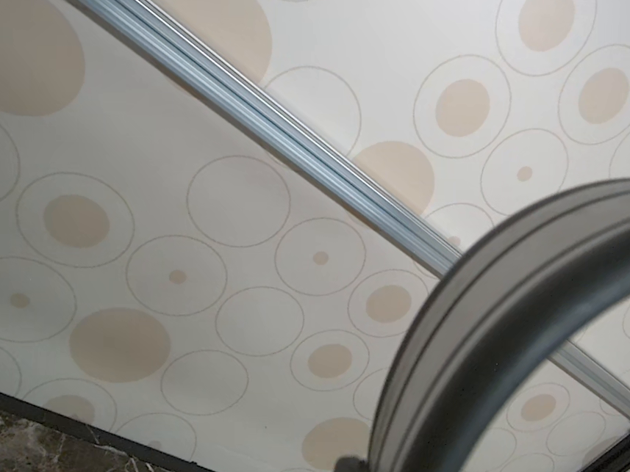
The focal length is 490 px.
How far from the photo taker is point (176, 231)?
54.4 centimetres

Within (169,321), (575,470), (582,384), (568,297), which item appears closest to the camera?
(568,297)

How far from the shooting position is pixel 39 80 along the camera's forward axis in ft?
1.492

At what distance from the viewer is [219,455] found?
0.721m

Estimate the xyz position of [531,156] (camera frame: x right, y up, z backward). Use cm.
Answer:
(24.5, 8.3, -52.3)

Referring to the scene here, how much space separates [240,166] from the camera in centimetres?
51.2

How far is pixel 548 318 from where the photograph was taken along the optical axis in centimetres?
6.0

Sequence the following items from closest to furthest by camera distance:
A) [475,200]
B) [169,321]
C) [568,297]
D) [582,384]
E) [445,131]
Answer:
[568,297], [445,131], [475,200], [169,321], [582,384]

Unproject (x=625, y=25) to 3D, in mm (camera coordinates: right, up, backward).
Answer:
(316, 200, -452)

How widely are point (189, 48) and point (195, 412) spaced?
0.449 m

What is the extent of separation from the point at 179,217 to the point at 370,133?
214mm

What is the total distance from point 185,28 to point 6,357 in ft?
1.331

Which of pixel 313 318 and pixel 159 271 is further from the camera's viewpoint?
pixel 313 318

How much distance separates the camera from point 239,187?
524 mm

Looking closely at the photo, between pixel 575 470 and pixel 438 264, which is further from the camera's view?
pixel 575 470

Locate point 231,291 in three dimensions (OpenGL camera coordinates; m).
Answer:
(-0.091, -0.058, -0.591)

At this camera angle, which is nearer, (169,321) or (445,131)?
(445,131)

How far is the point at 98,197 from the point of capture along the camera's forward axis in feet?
1.697

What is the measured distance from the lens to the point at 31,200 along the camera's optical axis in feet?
1.685

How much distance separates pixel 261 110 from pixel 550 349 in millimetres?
410

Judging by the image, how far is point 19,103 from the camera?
0.464 m

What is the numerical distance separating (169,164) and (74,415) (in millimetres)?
336

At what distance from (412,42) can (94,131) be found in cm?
30.6
